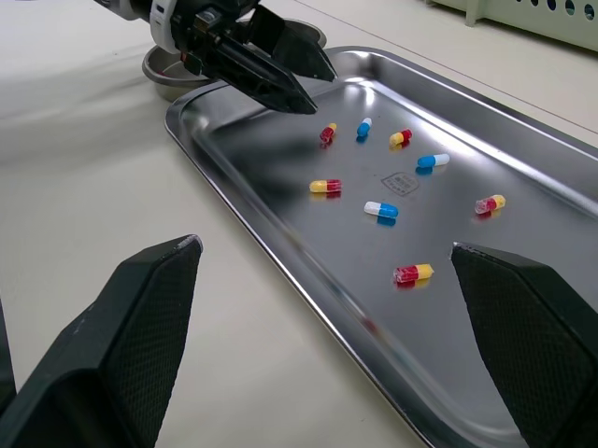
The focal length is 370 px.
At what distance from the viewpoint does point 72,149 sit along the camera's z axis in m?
0.28

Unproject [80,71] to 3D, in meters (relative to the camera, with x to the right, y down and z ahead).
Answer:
(-0.224, -0.159, 0.370)

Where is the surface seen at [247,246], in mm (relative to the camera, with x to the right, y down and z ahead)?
(-29, 12, 207)

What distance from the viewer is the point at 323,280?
0.19 m

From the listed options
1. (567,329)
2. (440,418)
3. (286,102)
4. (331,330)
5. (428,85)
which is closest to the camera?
(567,329)

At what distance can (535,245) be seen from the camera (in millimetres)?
202

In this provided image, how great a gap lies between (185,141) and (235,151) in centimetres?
4.0

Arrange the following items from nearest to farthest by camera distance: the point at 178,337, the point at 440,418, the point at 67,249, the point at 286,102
1. the point at 178,337
2. the point at 440,418
3. the point at 67,249
4. the point at 286,102

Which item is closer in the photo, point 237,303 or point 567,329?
point 567,329

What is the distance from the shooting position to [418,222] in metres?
0.22

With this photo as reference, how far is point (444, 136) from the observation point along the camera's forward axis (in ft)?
0.90

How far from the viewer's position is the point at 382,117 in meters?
0.29

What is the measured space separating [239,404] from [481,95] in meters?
0.26

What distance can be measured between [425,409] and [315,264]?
89 mm

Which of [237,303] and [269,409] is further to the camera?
[237,303]

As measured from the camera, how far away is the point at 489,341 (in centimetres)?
8.3

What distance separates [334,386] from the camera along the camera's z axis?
15.3cm

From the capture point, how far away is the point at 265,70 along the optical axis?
231mm

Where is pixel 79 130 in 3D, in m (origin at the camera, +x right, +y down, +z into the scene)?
(-0.179, -0.079, 0.295)

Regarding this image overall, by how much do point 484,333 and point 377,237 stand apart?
4.90 inches

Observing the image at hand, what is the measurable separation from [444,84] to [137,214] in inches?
9.57

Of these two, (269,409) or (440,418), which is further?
(269,409)

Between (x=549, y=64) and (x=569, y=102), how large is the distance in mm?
74
